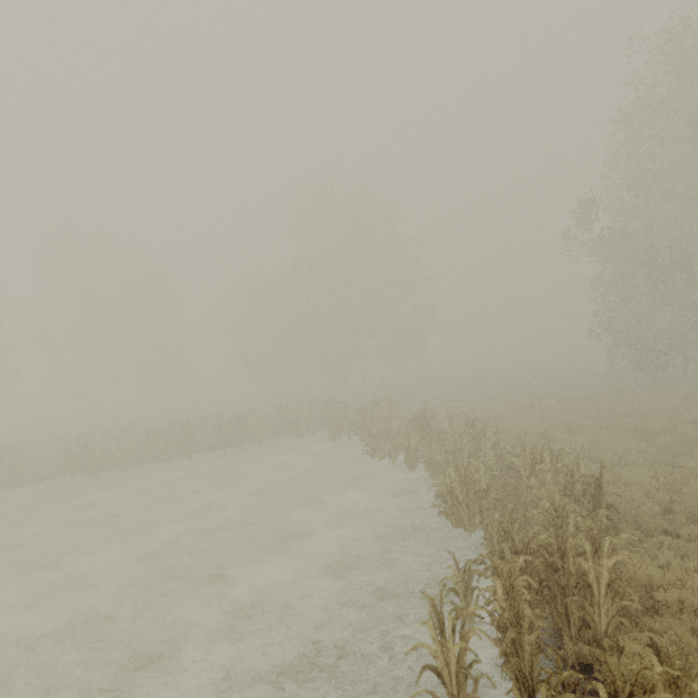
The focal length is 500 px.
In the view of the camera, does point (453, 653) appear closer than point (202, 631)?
Yes

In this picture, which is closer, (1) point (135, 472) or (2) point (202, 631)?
(2) point (202, 631)

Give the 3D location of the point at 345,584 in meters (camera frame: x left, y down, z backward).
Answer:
(0.07, 5.12, -10.34)

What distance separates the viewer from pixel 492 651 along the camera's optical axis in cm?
722

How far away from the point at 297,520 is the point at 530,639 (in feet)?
32.2

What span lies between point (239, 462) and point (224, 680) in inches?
591

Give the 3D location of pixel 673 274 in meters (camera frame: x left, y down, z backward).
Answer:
(-15.99, -3.57, -24.60)

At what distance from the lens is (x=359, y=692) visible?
6.88 m

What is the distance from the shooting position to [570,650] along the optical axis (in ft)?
21.6

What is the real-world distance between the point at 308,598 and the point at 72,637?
476 centimetres

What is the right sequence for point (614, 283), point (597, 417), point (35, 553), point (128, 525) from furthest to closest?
point (614, 283) → point (597, 417) → point (128, 525) → point (35, 553)

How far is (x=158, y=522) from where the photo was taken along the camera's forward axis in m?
16.0

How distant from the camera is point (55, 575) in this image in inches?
501

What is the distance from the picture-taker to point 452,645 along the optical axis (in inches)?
215

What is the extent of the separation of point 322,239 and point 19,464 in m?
29.1

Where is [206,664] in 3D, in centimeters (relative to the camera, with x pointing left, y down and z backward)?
(246, 549, -822)

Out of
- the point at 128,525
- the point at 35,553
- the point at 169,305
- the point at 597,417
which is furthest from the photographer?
the point at 169,305

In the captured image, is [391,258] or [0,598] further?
[391,258]

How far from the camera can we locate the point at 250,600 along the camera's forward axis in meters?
10.3

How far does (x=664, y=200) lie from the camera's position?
77.3ft
